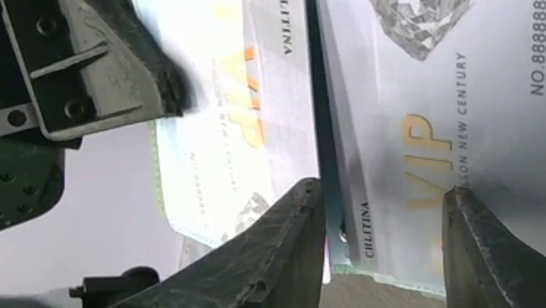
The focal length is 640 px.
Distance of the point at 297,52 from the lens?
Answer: 14.3cm.
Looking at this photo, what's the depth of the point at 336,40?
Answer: 13.8cm.
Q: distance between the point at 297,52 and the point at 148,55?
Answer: 5.1cm.
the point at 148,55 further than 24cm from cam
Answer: No.
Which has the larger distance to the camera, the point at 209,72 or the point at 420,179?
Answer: The point at 209,72.
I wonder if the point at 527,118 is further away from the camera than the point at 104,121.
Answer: No.
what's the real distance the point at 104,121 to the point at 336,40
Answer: 9.8cm.
